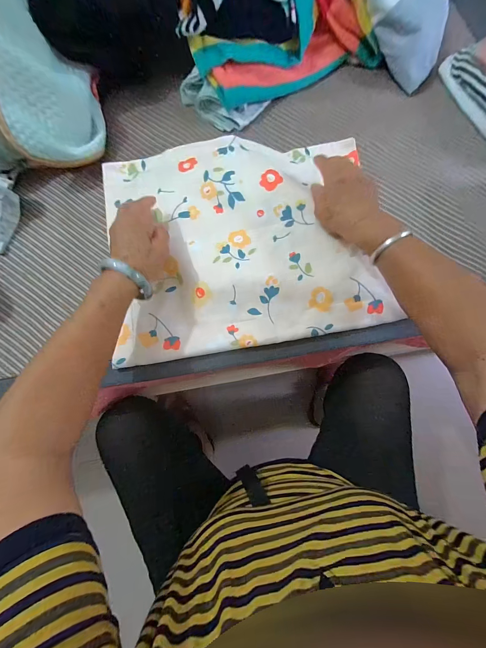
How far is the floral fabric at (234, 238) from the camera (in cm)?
41.8
